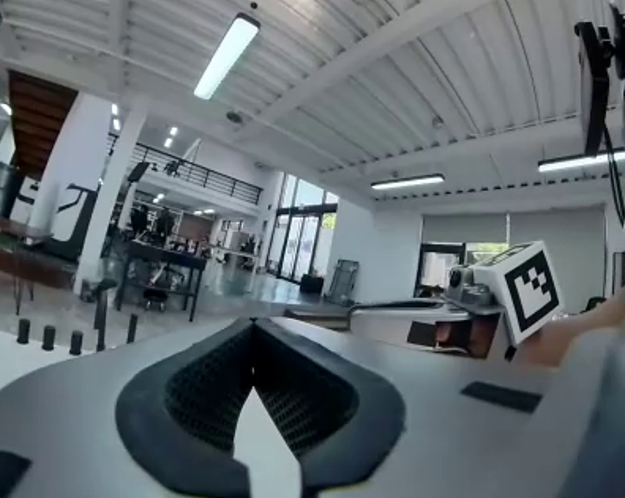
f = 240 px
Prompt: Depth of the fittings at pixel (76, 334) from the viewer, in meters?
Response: 0.592

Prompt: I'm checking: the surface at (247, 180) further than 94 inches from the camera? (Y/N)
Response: Y

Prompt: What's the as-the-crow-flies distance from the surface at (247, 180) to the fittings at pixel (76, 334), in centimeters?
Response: 535.7

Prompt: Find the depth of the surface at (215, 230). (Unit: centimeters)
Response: 521.9

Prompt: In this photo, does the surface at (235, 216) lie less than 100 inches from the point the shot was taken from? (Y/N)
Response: N

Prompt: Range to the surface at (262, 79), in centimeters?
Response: 212.0

